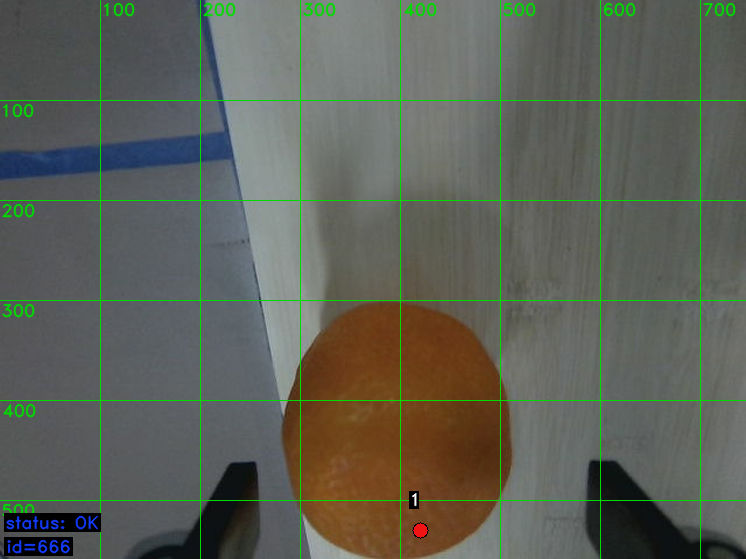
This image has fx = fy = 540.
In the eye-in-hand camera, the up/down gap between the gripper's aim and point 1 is 0.010 metres down.
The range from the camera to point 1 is 0.149 metres.
